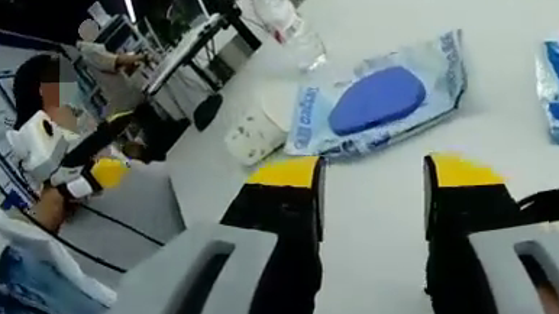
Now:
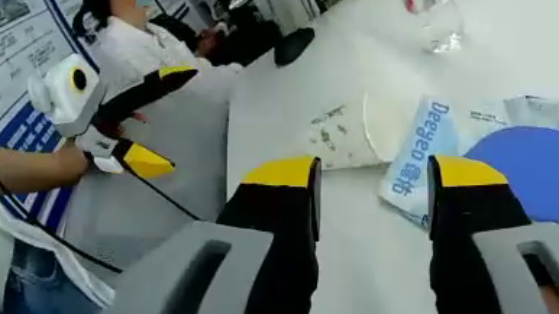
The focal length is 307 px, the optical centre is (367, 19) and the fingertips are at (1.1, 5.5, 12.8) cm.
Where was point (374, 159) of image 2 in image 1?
[278, 131]
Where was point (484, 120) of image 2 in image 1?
[344, 85]
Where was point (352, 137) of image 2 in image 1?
[258, 118]
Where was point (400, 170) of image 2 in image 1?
[296, 132]
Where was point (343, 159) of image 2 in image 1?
[258, 139]
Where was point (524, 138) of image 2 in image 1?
[369, 83]
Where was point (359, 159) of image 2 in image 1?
[268, 135]
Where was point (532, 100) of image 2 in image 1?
[369, 61]
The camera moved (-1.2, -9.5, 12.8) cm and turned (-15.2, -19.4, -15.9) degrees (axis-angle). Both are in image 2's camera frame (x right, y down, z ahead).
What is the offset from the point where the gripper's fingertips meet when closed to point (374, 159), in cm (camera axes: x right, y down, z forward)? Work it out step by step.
In image 1: (278, 131)
Lens distortion: noticeable, but triangulation still works here
Corrected for the turn = (278, 131) rotated by (15.2, 19.4, 15.9) degrees = (372, 30)
Parallax in y = 30 - 159 = -129 px
Pixels from centre = 30 - 19 = 11 px
Depth = (focal length · move down - pixels from centre · move ahead) / parallax = (307 · (-9.5) - 11 · 12.8) / (-129) = (-2916.5 - 140.8) / (-129) = -3057.3 / (-129) = 23.7 cm
Right of the camera ≈ 0.6 cm
Down from the camera ≈ 11.8 cm
From the fingertips = (right, down, depth) - fingertips = (0.6, 11.8, 23.7) - (1.1, 5.5, 12.8) = (-0.5, 6.3, 10.9) cm
Between the fingers? no
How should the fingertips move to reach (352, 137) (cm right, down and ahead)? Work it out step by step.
In image 1: (258, 118)
Lens distortion: noticeable, but triangulation still works here
Corrected for the turn = (258, 118) rotated by (15.2, 19.4, 15.9) degrees = (358, 14)
Parallax in y = 14 - 137 = -123 px
Pixels from centre = 14 - 19 = -5 px
Depth = (focal length · move down - pixels from centre · move ahead) / parallax = (307 · (-9.5) - (-5) · 12.8) / (-123) = (-2916.5 - (-64)) / (-123) = -2852.5 / (-123) = 23.2 cm
Right of the camera ≈ -1.2 cm
Down from the camera ≈ 9.5 cm
From the fingertips = (right, down, depth) - fingertips = (-1.2, 9.5, 23.2) - (1.1, 5.5, 12.8) = (-2.3, 4.0, 10.4) cm
Between the fingers? no
